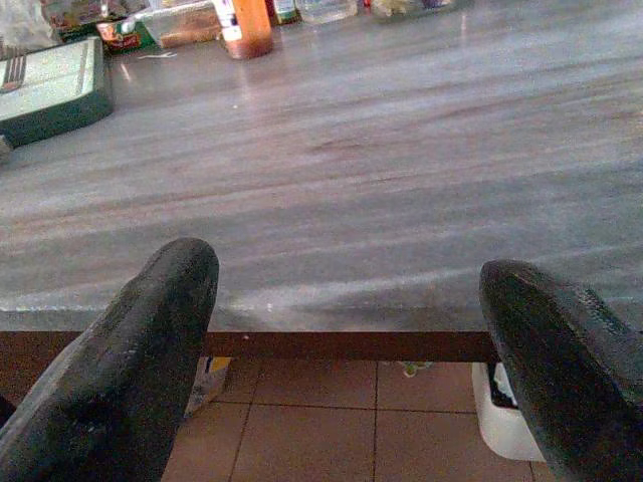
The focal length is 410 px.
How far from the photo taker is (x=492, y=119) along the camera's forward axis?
0.23 metres

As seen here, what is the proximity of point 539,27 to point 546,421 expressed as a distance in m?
0.38

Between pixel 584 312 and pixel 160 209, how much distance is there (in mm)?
193

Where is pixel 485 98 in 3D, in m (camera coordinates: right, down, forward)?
(0.102, -0.087, 0.248)

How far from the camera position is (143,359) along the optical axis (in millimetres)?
64

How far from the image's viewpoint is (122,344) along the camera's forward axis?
6.3 cm

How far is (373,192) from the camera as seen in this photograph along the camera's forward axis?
19.0cm

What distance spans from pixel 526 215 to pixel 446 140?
73mm

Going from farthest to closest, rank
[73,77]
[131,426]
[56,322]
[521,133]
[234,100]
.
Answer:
[73,77] → [234,100] → [521,133] → [56,322] → [131,426]

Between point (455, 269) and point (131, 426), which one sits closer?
point (131, 426)

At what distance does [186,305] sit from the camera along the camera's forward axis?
81 mm

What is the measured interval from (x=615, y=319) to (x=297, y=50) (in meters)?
0.40

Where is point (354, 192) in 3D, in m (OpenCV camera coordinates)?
(0.016, -0.023, 0.193)

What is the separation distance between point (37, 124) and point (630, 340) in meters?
0.40

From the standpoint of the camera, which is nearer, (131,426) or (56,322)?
(131,426)

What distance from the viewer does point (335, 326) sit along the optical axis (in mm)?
149

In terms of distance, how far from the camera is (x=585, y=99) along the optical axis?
8.92 inches

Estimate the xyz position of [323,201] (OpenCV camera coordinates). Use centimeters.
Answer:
(0.1, -1.8, 19.1)

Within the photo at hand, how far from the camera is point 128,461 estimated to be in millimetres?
62

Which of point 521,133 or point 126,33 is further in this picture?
point 126,33

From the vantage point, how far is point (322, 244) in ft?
0.55

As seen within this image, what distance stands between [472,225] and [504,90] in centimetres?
13.9

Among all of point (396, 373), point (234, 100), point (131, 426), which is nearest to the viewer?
point (131, 426)
